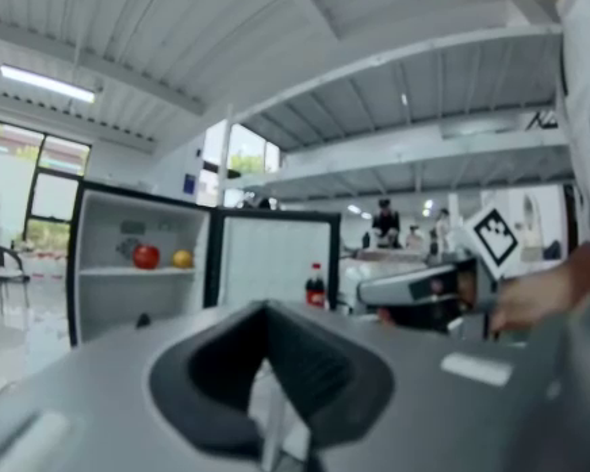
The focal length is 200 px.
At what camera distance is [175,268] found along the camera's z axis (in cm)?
58.2

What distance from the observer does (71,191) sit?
6.743ft

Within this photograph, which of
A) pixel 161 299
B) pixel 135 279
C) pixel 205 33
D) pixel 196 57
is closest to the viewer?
pixel 135 279

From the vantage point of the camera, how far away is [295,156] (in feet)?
5.019

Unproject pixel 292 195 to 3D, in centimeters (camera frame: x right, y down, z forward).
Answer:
(-0.9, -24.9, 124.6)

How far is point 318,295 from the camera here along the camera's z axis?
611mm

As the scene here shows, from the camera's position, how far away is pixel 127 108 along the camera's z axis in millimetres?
2030

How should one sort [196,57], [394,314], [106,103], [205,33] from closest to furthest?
[394,314] < [205,33] < [196,57] < [106,103]

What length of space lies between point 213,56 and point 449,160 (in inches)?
85.85

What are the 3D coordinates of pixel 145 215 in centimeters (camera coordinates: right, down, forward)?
(-53.6, -5.7, 61.7)

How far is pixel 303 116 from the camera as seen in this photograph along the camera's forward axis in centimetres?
107.7

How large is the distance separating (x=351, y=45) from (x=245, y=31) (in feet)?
3.027

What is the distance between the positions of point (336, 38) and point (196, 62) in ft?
4.685

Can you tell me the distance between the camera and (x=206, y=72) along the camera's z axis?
5.399ft

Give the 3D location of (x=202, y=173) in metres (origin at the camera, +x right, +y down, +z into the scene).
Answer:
(-2.118, -1.403, 4.209)

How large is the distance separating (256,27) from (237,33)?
18.4 cm

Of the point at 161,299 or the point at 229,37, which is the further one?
the point at 229,37

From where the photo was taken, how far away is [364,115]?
1031 mm

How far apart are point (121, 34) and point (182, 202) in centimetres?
211.1

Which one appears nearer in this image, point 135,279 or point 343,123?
point 135,279

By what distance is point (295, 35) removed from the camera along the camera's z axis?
50.34 inches

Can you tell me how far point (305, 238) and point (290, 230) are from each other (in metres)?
0.054

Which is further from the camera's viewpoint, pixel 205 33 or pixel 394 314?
pixel 205 33
